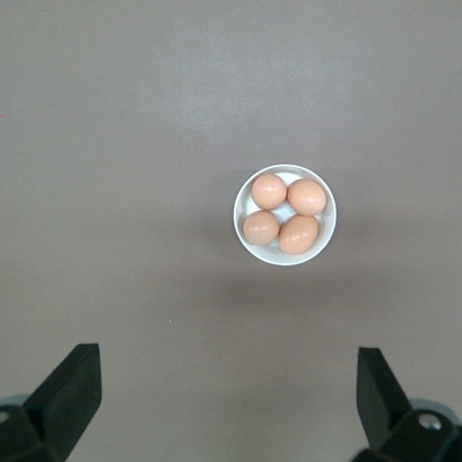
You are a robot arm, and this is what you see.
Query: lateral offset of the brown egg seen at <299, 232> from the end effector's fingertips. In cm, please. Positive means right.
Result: +5.9
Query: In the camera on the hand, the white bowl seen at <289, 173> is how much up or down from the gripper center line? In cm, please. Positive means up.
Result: +4.5
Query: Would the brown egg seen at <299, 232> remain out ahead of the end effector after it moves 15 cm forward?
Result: Yes
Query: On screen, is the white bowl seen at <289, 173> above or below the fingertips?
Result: Above
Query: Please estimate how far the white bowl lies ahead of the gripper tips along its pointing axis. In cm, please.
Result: 38.0
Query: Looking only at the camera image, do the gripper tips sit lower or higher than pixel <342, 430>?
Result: Higher
